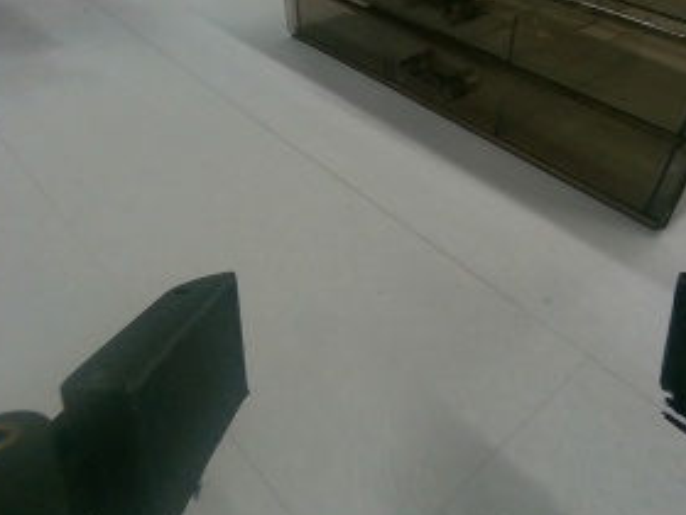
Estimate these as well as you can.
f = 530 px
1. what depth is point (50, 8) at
356 mm.
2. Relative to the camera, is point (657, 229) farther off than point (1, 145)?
No.
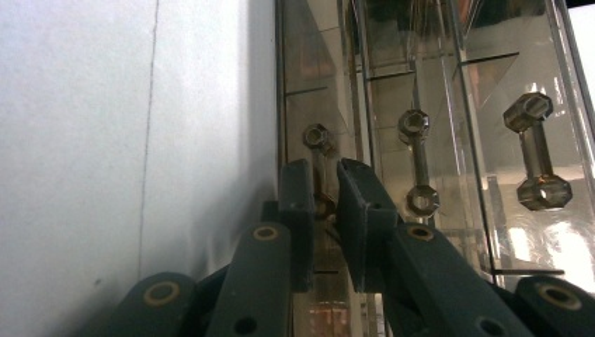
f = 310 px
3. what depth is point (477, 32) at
107 mm.
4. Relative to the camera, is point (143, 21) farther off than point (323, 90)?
No.
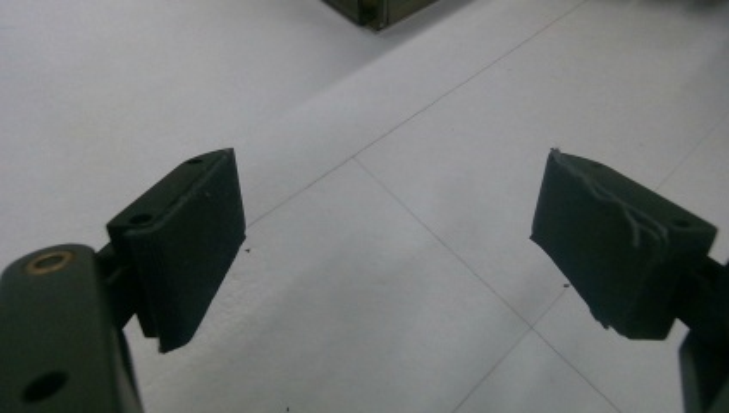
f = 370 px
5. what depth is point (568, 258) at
88 mm.
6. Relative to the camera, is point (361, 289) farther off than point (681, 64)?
No.
